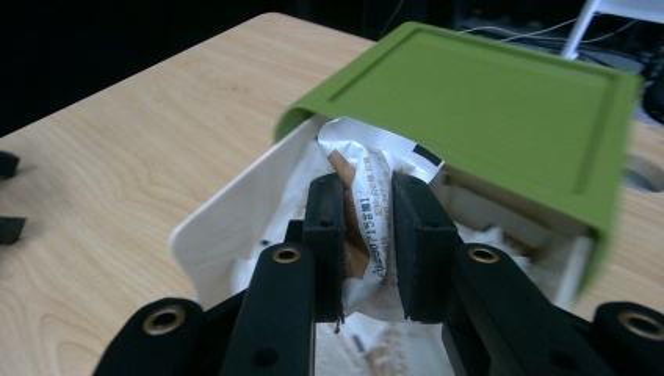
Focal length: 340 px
**Question:** Is the packet @ (375, 206) in front of point (505, 223), as seen from the camera? Yes or no?
**Answer:** Yes

**Question:** quick check: point (165, 237) or the green lid @ (486, 101) closer to cam?
**Answer:** The green lid @ (486, 101)

**Question:** Let me check the distance from the packet @ (375, 206) to point (165, 237).
**Answer:** ~23.4 cm

**Question:** Checking: how far is point (624, 97) from my camera right now?
**Answer:** ~16.7 cm

**Question:** Are the camera and point (332, 340) separated by more than 22 cm? Yes or no?
**Answer:** No

